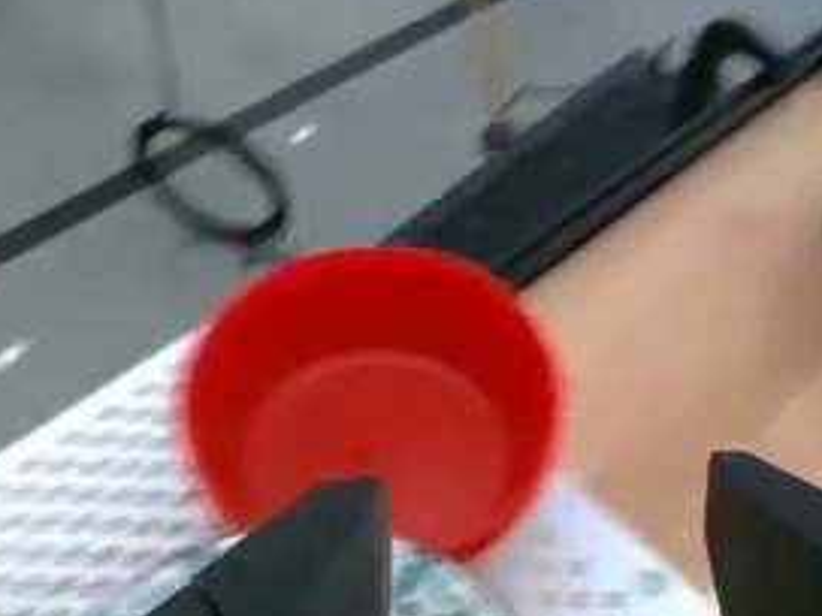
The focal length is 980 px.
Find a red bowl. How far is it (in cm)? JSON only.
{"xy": [370, 369], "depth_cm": 36.2}
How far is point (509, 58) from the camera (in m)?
2.18
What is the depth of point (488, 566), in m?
0.34
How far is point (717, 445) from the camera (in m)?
0.54
